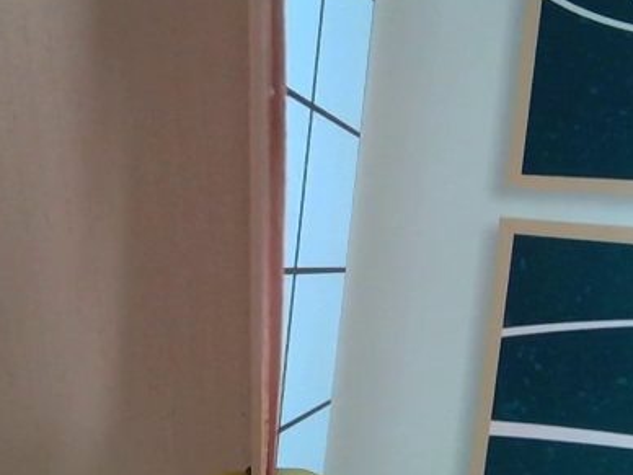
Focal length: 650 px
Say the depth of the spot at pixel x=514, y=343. Around 482 millimeters
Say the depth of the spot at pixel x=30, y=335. Around 125 millimeters
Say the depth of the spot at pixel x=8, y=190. Around 120 millimeters
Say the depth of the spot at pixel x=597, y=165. Around 470 millimeters
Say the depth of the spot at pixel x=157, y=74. Around 107 millimeters
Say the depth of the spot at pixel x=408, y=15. Around 513 millimeters
